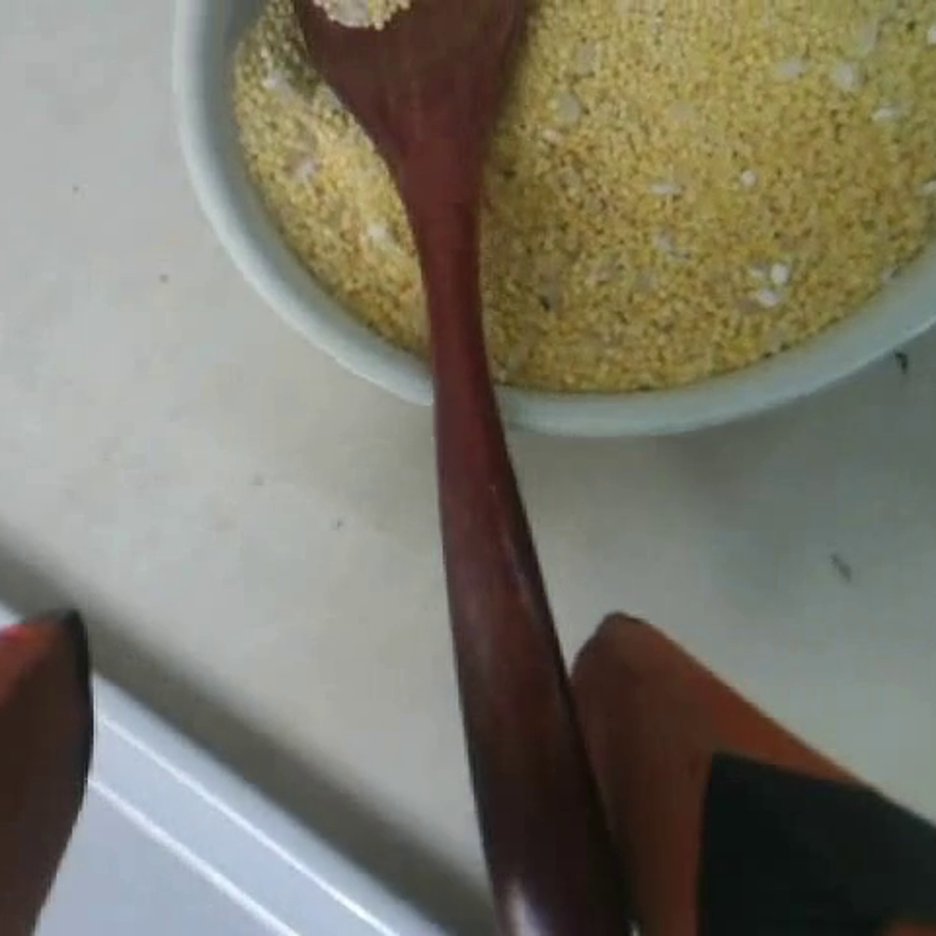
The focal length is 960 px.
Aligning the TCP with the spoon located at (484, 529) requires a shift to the right.
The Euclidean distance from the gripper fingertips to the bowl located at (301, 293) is 5.5 centimetres.
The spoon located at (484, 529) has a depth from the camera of 11.3 centimetres.
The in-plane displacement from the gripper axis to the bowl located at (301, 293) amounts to 0.6 centimetres left and 4.1 centimetres up.
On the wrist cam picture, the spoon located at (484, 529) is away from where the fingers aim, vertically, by 2.1 centimetres up.
